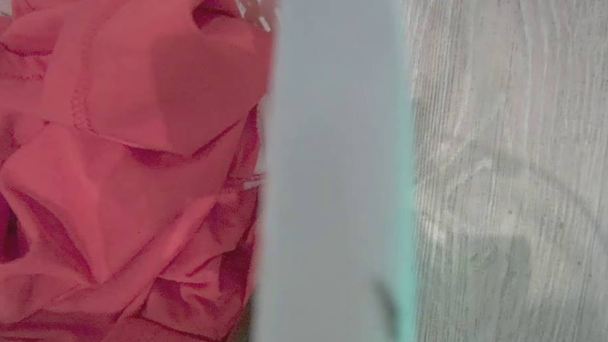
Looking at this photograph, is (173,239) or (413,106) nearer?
(173,239)

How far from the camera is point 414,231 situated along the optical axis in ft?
0.635

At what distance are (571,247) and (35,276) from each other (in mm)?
285

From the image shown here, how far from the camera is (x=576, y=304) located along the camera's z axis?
0.598 feet

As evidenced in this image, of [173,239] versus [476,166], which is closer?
[173,239]

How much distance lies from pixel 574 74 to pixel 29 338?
1.105ft

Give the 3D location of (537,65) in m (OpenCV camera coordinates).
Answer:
(0.134, -0.061, 0.192)

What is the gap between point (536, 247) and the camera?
187 mm

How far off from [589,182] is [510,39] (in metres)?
0.094

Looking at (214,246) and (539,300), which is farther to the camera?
(539,300)

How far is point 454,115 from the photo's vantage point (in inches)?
7.72

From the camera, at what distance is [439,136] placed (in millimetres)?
196

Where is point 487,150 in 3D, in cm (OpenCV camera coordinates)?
(10.7, -1.2, 19.3)

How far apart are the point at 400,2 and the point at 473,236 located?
0.145 metres

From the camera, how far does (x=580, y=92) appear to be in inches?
7.42

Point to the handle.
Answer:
(336, 191)

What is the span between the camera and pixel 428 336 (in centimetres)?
19.1

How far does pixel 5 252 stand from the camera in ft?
0.509
